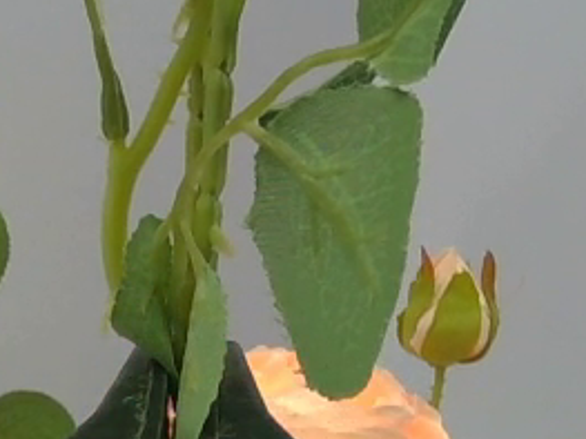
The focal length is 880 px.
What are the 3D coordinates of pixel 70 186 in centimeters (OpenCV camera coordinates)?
(-12.0, -1.8, 46.2)

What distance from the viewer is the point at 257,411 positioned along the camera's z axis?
0.110 m

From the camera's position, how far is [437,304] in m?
0.231

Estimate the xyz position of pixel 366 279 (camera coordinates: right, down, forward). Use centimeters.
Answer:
(0.8, 0.7, 10.4)

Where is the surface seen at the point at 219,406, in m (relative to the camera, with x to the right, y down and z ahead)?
(-0.009, 0.024, 0.110)

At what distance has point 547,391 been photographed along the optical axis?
18.06 inches

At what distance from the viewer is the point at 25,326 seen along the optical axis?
45.2cm

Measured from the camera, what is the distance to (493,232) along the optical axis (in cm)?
48.2

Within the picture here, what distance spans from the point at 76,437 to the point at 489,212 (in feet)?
1.332

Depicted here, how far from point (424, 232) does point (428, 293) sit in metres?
0.294

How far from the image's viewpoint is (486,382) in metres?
0.493

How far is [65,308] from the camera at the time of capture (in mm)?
463

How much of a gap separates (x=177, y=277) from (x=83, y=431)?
2.9cm

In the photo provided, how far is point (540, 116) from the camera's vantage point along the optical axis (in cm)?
45.0

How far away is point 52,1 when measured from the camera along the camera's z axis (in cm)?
45.5

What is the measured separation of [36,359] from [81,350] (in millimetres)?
25
